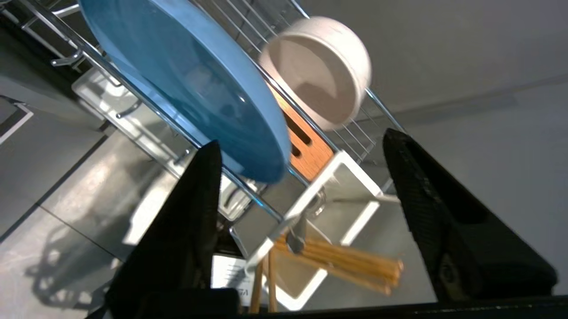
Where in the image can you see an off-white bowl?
(319,67)

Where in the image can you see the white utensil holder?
(354, 173)

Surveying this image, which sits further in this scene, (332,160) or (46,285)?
(46,285)

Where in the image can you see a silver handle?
[297, 233]

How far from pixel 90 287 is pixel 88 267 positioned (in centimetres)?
5.0

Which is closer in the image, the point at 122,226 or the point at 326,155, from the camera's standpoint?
the point at 326,155

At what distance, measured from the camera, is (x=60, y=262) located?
2.340 ft

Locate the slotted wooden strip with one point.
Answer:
(311, 150)

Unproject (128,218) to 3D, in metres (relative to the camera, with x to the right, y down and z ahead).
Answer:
(-0.391, 0.142, 0.743)

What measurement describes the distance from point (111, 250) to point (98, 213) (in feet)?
0.327

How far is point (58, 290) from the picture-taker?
712 mm

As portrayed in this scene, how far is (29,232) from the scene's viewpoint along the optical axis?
2.296 ft

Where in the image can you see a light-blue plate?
[186,75]

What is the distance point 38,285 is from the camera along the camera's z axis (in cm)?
70.3

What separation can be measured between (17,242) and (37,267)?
0.076m

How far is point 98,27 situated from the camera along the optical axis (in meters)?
0.238

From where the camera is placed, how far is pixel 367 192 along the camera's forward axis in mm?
307

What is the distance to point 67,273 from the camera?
716 millimetres

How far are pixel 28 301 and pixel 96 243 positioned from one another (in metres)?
0.192

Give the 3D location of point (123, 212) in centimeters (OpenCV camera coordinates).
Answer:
(-40.4, 12.7, 74.2)

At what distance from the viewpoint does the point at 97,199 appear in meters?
0.731
